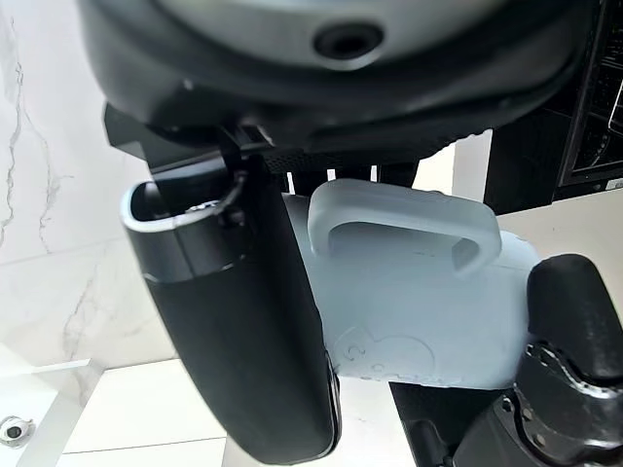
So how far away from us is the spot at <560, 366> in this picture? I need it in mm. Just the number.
102
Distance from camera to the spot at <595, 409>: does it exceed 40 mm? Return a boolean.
True
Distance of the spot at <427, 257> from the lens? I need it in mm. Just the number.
109
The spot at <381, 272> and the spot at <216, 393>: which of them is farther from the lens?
spot at <381, 272>
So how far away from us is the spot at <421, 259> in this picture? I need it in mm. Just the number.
109
